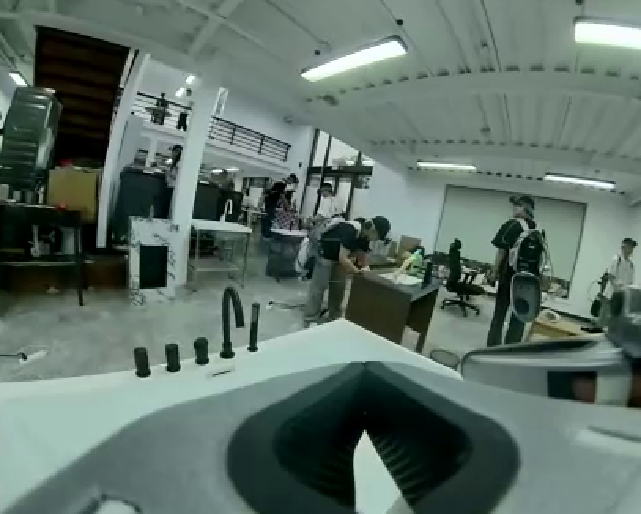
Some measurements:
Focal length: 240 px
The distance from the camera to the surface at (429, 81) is 2.1 m.
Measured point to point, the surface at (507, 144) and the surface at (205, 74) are 4.5 m apart.
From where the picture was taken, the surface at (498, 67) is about 1.5 m away.
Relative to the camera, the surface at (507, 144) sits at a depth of 2.9 m.
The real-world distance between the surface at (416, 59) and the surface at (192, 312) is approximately 3.4 m.
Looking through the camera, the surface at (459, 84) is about 1.8 m away.
